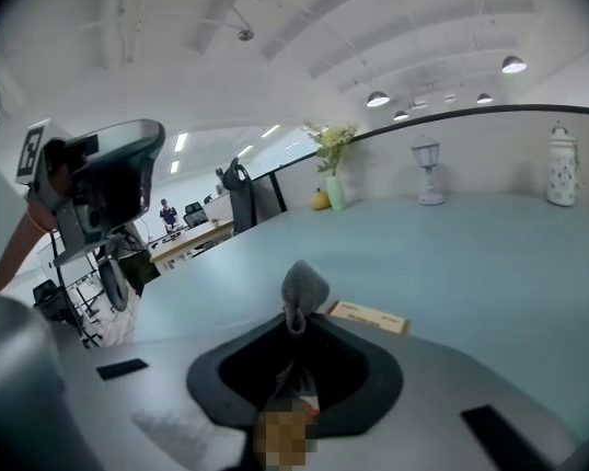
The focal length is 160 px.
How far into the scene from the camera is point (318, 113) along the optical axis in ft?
11.484

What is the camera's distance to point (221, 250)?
57.9 centimetres

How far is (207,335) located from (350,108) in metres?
6.213

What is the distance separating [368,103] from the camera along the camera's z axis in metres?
2.789

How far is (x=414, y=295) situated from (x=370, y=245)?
0.144m

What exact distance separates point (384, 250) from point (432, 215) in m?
0.185

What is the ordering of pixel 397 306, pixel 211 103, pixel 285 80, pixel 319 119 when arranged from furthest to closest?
pixel 319 119, pixel 285 80, pixel 211 103, pixel 397 306

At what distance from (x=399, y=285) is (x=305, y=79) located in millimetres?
4824

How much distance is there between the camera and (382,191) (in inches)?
21.83

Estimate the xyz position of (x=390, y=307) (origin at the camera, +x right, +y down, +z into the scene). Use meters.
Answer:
(0.103, 0.079, 0.156)

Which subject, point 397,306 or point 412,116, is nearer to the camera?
point 397,306

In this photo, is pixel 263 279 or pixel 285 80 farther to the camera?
pixel 285 80

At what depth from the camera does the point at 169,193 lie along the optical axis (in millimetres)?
4222

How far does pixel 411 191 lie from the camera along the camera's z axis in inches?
18.91

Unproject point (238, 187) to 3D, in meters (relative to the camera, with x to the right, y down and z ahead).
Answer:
(-0.356, -0.297, 0.993)

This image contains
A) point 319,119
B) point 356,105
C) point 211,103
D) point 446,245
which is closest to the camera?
point 446,245

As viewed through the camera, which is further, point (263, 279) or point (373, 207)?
point (373, 207)

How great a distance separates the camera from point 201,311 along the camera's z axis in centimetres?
25.3

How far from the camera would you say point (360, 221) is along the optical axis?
417mm

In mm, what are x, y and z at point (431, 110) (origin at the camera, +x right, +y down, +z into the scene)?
(4188, -3852, 3363)

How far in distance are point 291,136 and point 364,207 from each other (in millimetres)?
5465

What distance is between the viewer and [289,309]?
98 mm

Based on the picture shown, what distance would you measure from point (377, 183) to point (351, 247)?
38.0 cm
